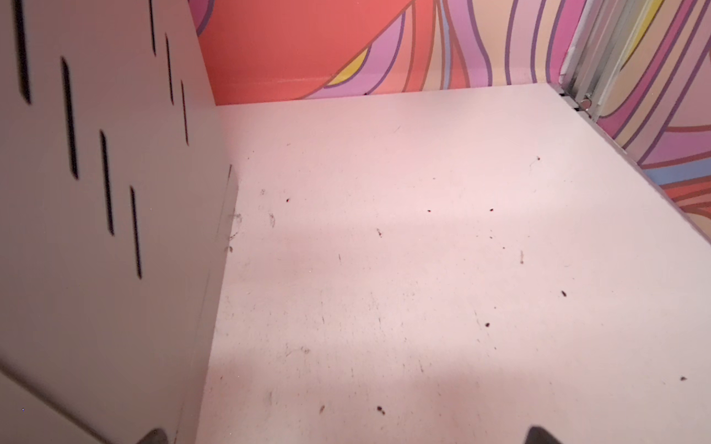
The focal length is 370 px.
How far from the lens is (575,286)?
0.218 meters

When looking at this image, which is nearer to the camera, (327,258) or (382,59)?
(327,258)

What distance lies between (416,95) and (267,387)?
301mm

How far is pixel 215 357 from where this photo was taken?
0.612 feet

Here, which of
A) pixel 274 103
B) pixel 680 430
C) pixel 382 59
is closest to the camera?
pixel 680 430

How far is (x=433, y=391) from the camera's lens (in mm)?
175

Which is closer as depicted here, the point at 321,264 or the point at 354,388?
the point at 354,388

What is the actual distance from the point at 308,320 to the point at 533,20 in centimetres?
37.1

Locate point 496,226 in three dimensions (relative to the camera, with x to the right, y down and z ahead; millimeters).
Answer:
(93, 4, 252)

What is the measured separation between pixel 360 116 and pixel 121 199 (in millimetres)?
260

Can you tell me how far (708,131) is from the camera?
31.1 cm

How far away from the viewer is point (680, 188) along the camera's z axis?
337 millimetres

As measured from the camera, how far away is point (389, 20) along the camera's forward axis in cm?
37.5

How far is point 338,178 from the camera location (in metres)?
0.289

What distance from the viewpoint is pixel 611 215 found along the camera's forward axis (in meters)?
0.259

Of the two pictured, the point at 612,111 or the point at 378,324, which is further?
the point at 612,111

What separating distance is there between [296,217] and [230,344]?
3.77 inches

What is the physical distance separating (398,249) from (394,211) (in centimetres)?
3.5

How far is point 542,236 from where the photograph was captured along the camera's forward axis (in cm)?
24.6

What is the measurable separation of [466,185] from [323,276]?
0.428 ft

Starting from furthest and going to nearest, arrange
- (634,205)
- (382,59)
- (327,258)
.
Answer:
(382,59), (634,205), (327,258)

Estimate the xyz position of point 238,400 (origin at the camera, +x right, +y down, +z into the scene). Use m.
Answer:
(-0.056, 0.080, 0.171)

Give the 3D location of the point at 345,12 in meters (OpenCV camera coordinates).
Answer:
(-0.011, -0.189, 0.366)
